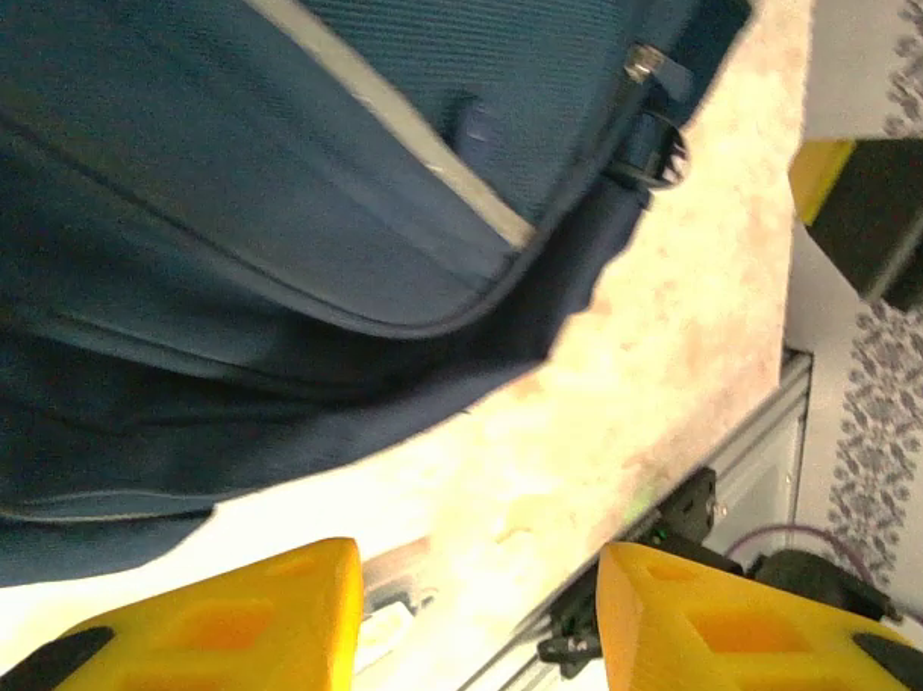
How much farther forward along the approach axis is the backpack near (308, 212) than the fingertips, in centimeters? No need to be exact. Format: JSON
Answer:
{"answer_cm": 7}
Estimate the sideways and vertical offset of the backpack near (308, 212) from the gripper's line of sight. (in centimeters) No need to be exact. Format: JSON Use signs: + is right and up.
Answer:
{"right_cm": -4, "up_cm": 4}
